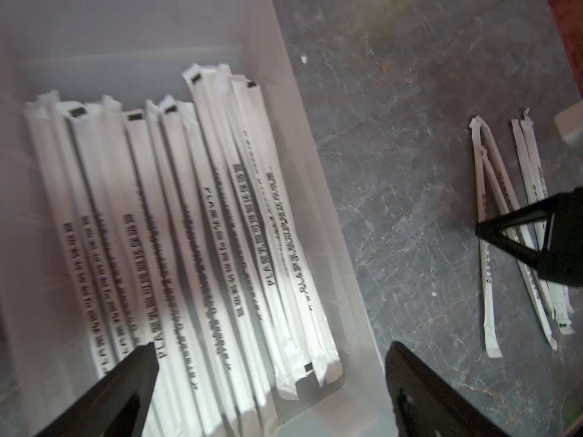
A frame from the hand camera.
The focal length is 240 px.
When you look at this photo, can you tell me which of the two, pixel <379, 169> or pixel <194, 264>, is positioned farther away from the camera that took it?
pixel <379, 169>
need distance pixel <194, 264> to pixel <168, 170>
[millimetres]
approx. 65 mm
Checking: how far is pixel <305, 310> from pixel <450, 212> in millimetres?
approx. 196 mm
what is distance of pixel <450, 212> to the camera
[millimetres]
approx. 280 mm
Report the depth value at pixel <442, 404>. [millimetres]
approx. 69 mm
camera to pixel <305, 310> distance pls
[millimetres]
approx. 192 mm
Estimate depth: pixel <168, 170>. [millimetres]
approx. 168 mm
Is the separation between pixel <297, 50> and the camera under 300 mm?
yes
